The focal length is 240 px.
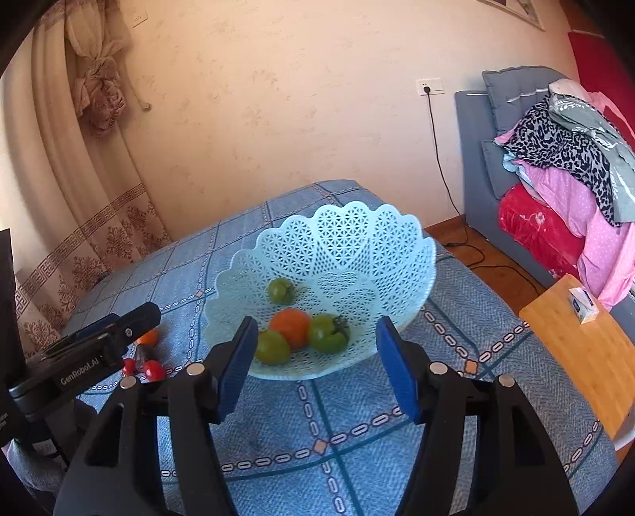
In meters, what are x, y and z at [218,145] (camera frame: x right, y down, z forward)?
(-0.435, -0.517, 0.956)

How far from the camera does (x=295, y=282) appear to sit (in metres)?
0.282

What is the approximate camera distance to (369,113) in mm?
995

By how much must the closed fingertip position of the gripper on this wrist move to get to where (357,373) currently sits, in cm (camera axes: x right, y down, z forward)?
(3.2, 5.1, 4.3)

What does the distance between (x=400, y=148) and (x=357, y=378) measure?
1.224 metres

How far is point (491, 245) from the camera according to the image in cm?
119.4

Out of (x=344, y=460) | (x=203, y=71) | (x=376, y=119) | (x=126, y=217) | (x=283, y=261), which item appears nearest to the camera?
(x=344, y=460)

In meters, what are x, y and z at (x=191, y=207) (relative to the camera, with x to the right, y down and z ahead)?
(-0.604, -0.258, 1.073)

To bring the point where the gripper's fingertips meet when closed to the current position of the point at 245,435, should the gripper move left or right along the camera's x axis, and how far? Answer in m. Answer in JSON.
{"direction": "left", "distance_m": 0.057}

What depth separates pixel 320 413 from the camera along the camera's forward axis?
0.508ft

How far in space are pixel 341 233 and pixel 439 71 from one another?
1.328m

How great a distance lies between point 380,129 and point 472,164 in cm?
59.6

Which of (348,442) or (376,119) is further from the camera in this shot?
(376,119)

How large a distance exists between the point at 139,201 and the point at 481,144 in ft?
5.747

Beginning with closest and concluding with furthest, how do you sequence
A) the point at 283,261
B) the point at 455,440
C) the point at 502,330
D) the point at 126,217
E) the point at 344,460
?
the point at 455,440, the point at 344,460, the point at 502,330, the point at 283,261, the point at 126,217

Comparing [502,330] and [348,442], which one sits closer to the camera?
[348,442]

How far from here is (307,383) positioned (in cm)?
17.7

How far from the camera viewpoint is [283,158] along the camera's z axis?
105.0 centimetres

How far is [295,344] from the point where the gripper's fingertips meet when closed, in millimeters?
73

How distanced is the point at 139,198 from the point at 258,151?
0.615 metres

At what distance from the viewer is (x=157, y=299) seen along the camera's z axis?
35.1 centimetres

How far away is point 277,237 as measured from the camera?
296mm

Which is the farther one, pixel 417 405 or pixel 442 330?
pixel 442 330

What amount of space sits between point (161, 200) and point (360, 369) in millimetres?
1218

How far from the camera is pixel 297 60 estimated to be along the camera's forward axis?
0.812 meters

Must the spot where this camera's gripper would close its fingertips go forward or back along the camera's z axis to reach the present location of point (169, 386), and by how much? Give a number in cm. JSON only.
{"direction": "back", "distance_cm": 6.6}

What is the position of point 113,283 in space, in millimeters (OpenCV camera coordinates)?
(-513, 59, 464)
